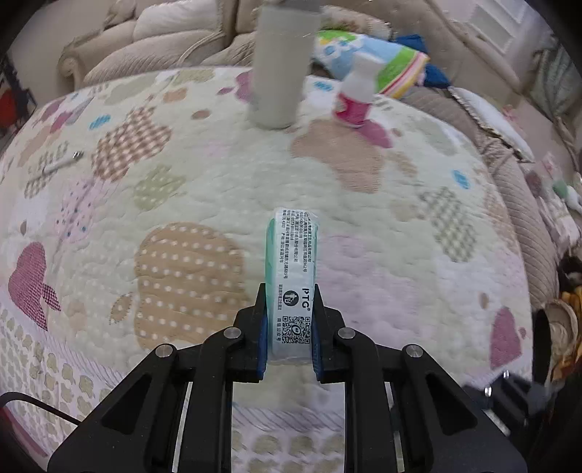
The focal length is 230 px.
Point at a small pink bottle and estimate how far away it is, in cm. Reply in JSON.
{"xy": [358, 90], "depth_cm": 23.0}
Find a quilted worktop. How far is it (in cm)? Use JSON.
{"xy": [363, 225], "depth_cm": 20.5}
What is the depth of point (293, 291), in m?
0.094
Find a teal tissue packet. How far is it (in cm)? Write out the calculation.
Location: (293, 276)
Endpoints: (265, 284), (314, 287)
Size in pixels = sqrt((314 - 265)**2 + (287 - 284)**2) = 49 px
Physical size ~ 2.1 cm
Depth = focal length * physical size / size in pixels = 230 * 2.1 / 49 = 9.9 cm
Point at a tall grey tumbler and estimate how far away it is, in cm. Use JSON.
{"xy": [282, 68], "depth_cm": 18.0}
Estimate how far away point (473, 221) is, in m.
0.244
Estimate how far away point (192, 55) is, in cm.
71.6
